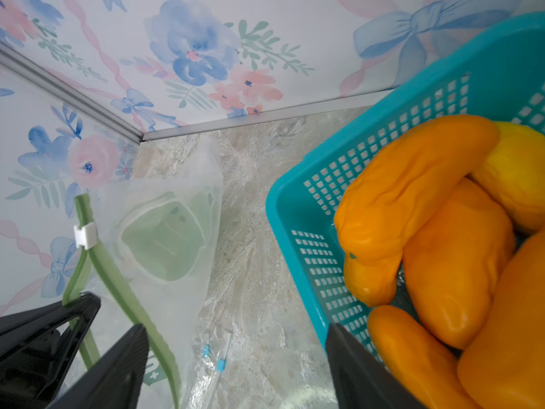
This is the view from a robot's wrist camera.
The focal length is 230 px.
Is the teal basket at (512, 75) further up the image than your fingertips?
Yes.
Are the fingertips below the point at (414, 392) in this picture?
No.
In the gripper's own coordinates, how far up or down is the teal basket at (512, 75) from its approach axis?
Go 3.6 in up.
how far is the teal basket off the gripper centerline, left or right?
9.6 in right to line up with the teal basket.
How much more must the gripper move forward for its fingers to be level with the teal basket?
It's 6.8 in.
